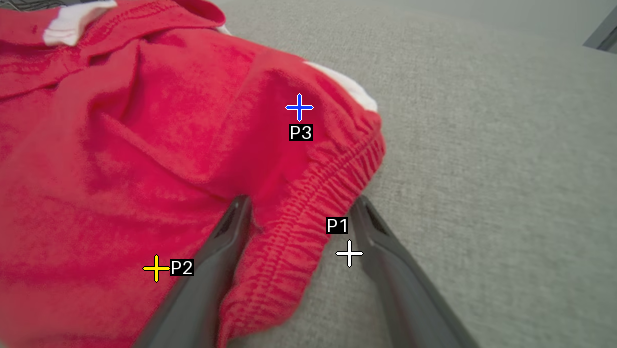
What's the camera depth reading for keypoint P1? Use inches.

roughly 3.5 in

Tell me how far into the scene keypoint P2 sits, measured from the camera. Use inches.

roughly 3.5 in

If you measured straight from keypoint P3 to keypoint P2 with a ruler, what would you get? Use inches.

roughly 3.2 in

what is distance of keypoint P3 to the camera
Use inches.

roughly 3.9 in

